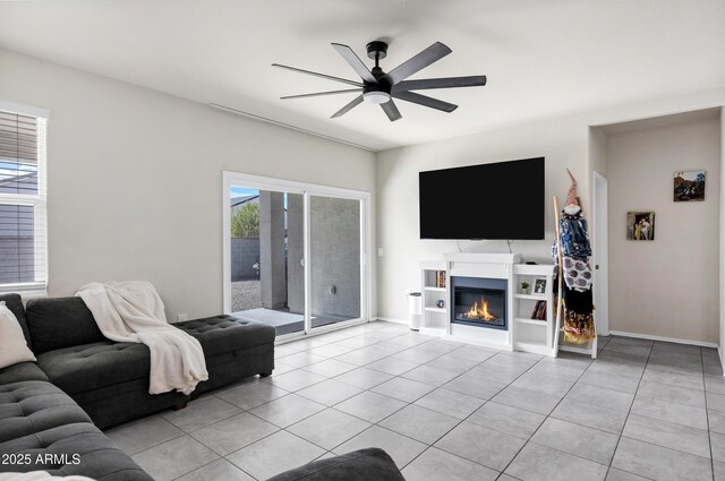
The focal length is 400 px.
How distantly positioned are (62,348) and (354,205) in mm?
4153

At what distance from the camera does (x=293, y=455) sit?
2.45 m

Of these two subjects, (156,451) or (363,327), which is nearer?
(156,451)

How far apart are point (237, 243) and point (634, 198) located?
199 inches

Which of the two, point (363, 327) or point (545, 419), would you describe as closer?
point (545, 419)

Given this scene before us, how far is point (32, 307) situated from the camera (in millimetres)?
2939

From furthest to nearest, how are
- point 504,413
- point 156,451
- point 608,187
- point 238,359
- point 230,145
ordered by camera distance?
point 608,187 > point 230,145 > point 238,359 > point 504,413 > point 156,451

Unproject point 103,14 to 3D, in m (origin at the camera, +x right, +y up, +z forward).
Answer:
(-1.65, 1.45, 2.54)

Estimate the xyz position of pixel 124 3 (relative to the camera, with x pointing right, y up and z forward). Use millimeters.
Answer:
(-1455, 1444, 2432)

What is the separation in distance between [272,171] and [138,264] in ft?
6.24

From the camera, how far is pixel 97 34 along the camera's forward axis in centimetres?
280

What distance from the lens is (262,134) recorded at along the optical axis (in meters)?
4.83

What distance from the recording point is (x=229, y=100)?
409cm

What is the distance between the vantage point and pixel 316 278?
5586 millimetres

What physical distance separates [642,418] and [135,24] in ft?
14.8

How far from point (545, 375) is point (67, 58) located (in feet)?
16.5

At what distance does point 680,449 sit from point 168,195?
454cm

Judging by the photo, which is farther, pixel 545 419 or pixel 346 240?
pixel 346 240

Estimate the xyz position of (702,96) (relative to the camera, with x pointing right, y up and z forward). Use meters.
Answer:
(3.38, 1.43, 3.96)

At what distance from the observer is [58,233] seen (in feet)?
10.7

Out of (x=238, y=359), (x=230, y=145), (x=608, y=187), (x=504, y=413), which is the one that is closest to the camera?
(x=504, y=413)

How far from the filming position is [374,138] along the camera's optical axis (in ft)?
18.7

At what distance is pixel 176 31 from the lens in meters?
2.76
